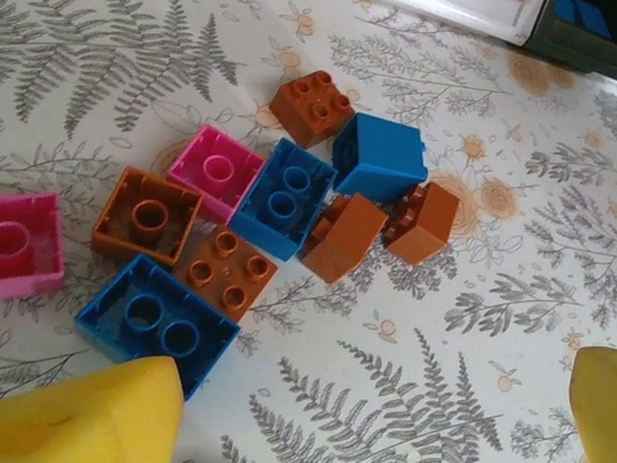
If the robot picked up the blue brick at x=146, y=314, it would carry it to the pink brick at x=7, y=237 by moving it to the left in the frame.
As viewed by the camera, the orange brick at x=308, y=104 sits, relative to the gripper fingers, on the left.
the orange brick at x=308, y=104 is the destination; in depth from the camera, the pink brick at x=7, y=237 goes farther
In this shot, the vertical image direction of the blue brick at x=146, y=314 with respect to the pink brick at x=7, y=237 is down.
